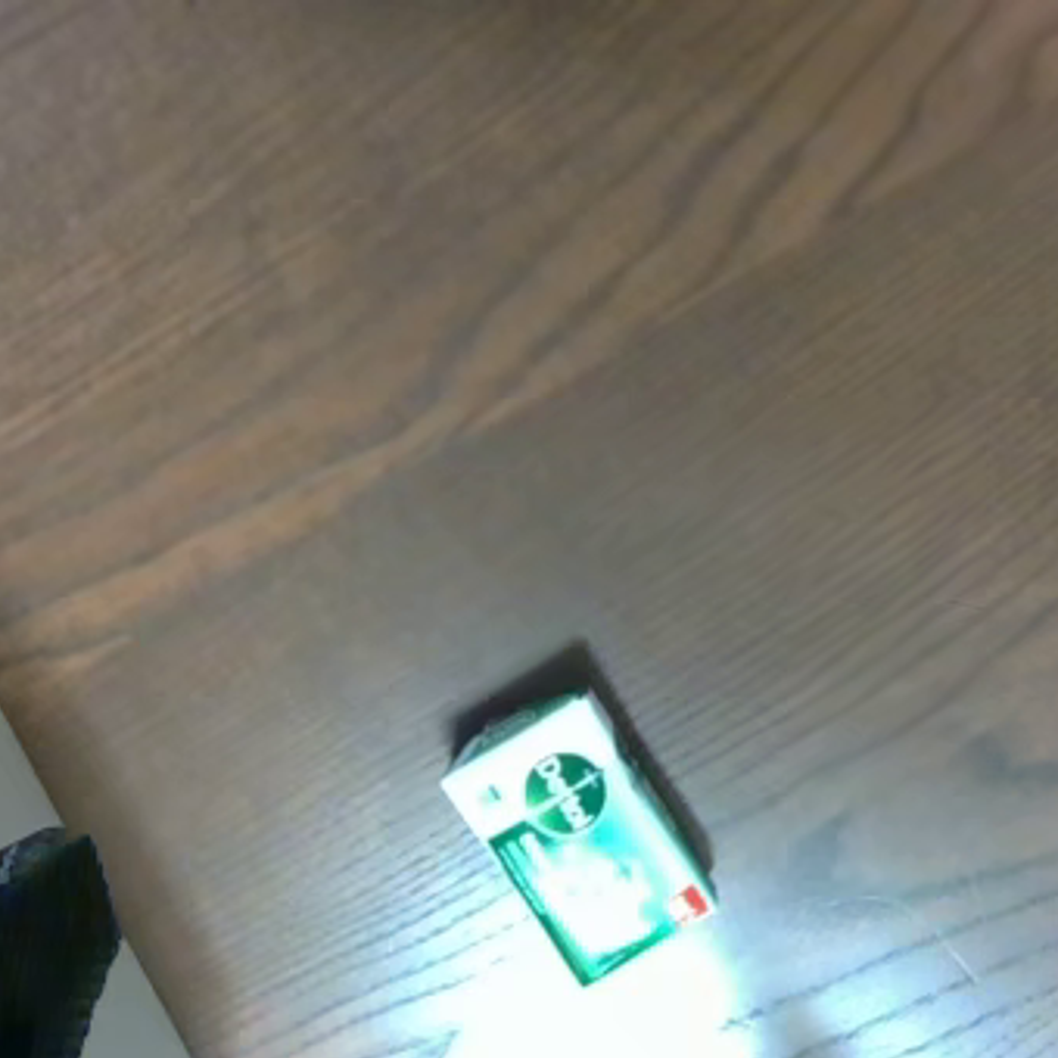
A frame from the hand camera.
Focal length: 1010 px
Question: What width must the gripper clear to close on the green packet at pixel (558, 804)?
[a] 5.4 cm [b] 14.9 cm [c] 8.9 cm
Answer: [a] 5.4 cm

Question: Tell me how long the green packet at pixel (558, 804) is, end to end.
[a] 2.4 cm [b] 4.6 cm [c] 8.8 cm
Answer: [c] 8.8 cm

